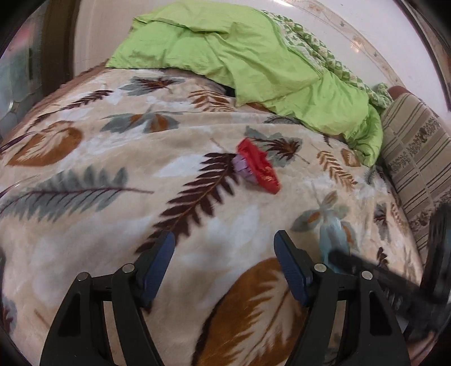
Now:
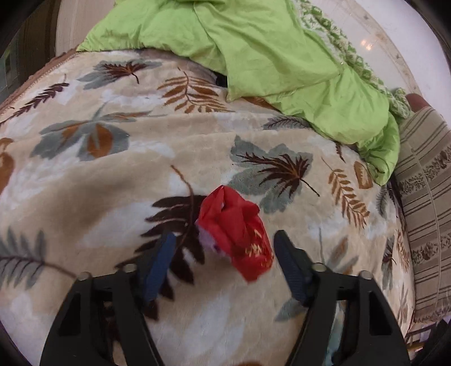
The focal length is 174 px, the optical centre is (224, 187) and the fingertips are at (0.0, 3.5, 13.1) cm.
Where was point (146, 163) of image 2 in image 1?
[197, 134]
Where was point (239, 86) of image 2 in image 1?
[244, 95]
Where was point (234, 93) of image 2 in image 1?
[241, 101]
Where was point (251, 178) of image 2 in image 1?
[260, 148]
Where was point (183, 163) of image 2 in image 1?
[218, 137]
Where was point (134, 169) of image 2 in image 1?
[191, 136]
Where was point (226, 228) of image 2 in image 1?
[252, 152]
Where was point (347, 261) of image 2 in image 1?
[339, 206]
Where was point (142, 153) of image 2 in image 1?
[194, 128]
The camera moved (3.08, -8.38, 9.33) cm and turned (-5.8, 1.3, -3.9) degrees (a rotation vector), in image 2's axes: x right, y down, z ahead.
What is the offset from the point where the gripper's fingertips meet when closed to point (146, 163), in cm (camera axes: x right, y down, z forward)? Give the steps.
Same point in image 1: (197, 134)
Lens distortion: small
With the camera's turn undone = (197, 134) rotated by (5.8, -1.3, 3.9) degrees = (196, 112)
Shift in y = 112 - 163 = -51 px
Pixels from centre = 112 - 187 = -75 px
Depth = (focal length × move down - pixels from centre × move ahead) / shift = (174 × (-8.38) - (-75) × 9.33) / (-51) = (-1458.12 - (-699.75)) / (-51) = -758.37 / (-51) = 14.9 cm
Right of the camera ≈ -7.3 cm
Down from the camera ≈ -2.2 cm
From the fingertips = (right, down, depth) - fingertips = (-7.3, -2.2, 14.9) - (0.0, 3.5, 13.1) = (-7.3, -5.7, 1.8) cm
If I closed now, would that point be between the fingertips? no
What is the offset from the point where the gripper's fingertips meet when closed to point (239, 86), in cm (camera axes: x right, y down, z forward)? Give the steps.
Same point in image 1: (244, 95)
Lens distortion: too large to triangulate
Estimated depth ≈ 27.2 cm
Right of the camera ≈ 2.6 cm
Down from the camera ≈ -18.2 cm
From the fingertips = (right, down, depth) - fingertips = (2.6, -18.2, 27.2) - (0.0, 3.5, 13.1) = (2.6, -21.7, 14.1) cm
If I closed now, would that point be between the fingertips? no
